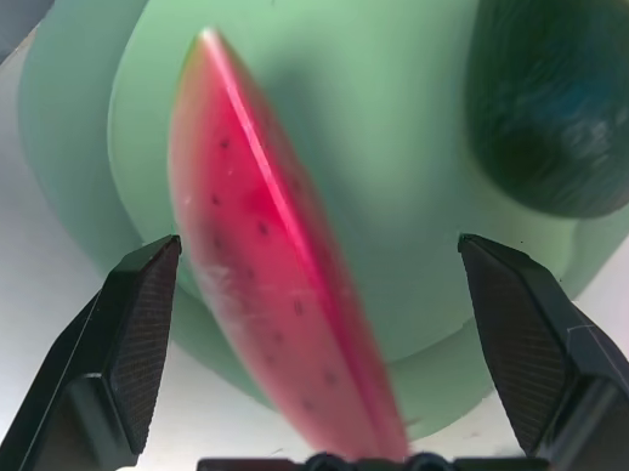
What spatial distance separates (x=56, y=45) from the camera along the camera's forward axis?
0.150 metres

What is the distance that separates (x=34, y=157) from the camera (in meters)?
0.152

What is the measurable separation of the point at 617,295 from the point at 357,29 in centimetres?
14.4

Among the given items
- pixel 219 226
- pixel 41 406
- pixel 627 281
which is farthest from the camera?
pixel 627 281

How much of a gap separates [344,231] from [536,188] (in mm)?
63

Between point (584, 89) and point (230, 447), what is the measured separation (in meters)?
0.161

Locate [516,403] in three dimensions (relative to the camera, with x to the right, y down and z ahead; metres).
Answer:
(0.040, 0.033, 0.097)

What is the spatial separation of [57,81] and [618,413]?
0.170 m

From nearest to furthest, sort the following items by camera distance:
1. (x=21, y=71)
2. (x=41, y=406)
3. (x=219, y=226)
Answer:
(x=41, y=406) → (x=219, y=226) → (x=21, y=71)

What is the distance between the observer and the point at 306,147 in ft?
0.556

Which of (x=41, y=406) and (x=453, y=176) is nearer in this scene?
(x=41, y=406)

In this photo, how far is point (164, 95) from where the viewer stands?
0.159 meters

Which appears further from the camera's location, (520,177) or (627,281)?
(627,281)

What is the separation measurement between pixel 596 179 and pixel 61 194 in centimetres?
16.7

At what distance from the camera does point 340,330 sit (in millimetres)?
105

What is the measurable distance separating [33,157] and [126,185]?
0.104ft

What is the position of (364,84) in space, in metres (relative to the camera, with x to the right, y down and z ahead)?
(0.018, -0.054, 0.172)

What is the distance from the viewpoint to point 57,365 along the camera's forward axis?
0.077 meters

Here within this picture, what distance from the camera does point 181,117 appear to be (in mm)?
109

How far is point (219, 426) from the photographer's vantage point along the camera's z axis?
0.561 ft

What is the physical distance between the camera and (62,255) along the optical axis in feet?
0.516

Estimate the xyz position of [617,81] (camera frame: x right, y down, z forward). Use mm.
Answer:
(82, -42, 134)
